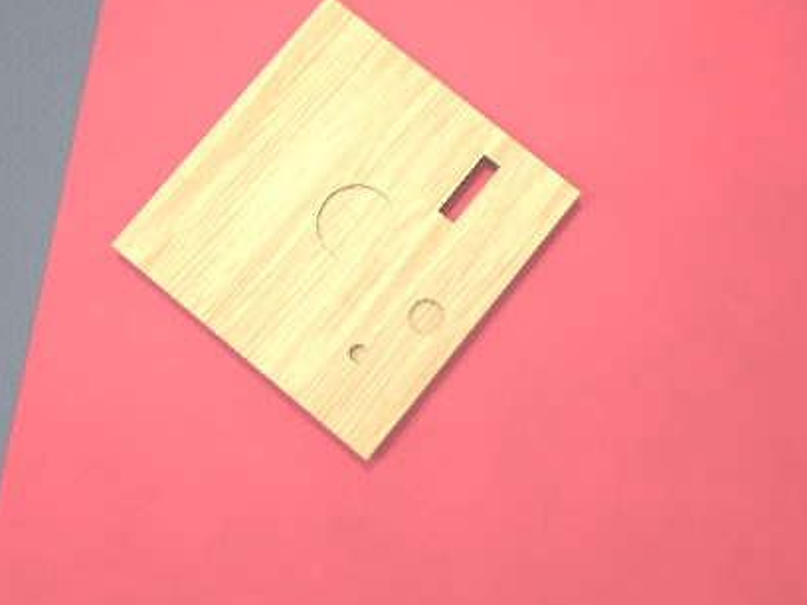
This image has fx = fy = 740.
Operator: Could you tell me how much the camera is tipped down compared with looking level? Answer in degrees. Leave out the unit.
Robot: 87
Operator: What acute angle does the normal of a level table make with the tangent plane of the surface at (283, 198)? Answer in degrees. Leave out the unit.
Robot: 90
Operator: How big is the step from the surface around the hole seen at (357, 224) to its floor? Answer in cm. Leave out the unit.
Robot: 0.4
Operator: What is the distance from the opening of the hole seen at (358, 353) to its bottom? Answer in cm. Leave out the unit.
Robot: 0.7
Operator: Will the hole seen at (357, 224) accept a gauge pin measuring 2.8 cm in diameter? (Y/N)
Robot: Y.
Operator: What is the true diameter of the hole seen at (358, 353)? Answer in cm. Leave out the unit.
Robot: 1.2
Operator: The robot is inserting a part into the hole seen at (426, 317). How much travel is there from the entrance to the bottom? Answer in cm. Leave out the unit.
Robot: 0.6
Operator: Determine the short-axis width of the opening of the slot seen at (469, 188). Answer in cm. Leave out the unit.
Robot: 1.3
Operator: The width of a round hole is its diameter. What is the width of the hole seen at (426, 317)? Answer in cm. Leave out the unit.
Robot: 2.3
